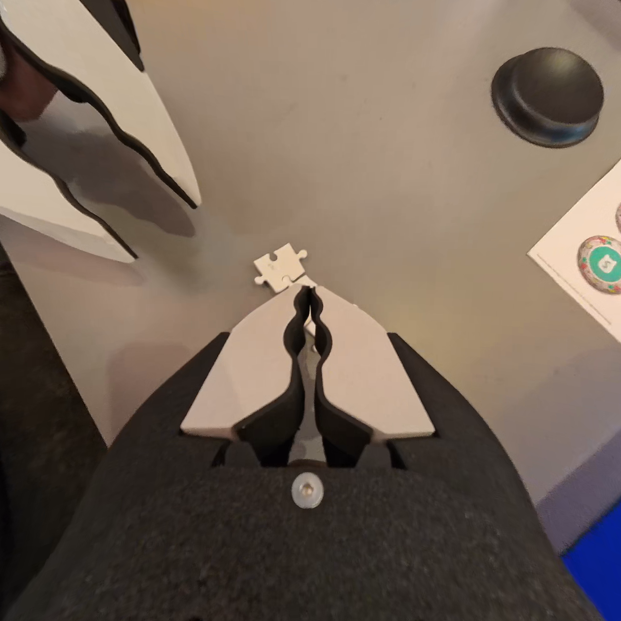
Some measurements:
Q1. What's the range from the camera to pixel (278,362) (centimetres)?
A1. Roughly 8.2 cm.

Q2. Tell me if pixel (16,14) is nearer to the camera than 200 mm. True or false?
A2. True.

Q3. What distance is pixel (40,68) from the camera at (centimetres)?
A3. I'd say 9.8 cm.

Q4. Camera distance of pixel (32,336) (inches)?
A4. The depth is 8.4 in.

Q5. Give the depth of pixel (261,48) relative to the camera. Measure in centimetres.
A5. Roughly 21.0 cm.

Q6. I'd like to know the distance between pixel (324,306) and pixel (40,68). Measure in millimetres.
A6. About 141 mm apart.

